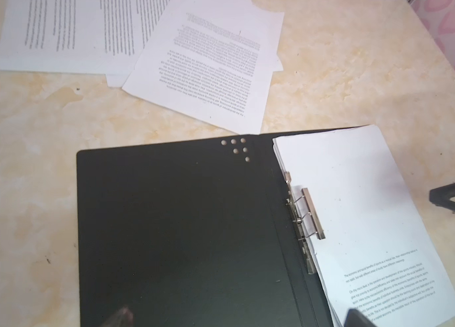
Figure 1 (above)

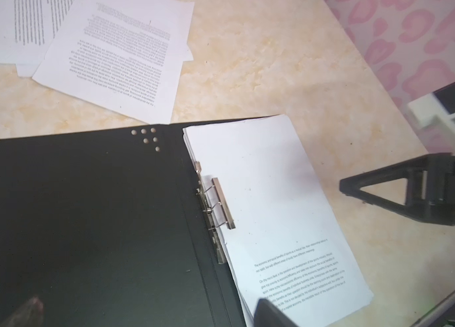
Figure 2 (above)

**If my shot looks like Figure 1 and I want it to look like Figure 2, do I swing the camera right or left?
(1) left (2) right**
2

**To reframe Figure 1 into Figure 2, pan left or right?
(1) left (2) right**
2

